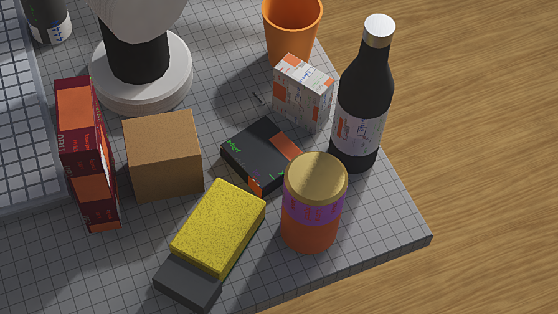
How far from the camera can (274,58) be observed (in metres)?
0.968

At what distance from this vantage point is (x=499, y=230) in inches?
68.62

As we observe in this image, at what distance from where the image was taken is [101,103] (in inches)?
37.42

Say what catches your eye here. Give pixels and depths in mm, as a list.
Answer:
- box [260, 156]: 886 mm
- sponge [219, 229]: 818 mm
- bottle [364, 98]: 786 mm

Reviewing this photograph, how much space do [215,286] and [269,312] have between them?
84.9 centimetres

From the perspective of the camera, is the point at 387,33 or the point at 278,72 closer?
the point at 387,33

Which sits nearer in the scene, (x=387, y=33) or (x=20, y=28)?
(x=387, y=33)

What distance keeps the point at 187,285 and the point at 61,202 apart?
0.191 m

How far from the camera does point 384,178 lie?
90.5 centimetres

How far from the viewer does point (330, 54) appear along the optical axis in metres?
2.014

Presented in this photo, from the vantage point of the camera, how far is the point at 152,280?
0.798 metres

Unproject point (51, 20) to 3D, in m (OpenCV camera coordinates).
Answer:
(-0.293, -0.175, 0.959)

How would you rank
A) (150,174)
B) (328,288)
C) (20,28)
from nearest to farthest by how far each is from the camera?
(150,174) < (20,28) < (328,288)

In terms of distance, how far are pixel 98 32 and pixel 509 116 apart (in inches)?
48.83

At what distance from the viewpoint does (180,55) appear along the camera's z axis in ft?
3.124

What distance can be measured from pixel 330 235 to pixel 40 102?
1.321ft

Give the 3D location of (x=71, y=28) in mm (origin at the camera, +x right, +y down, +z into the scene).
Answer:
(-280, -174, 1008)

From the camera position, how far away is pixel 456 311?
1631mm
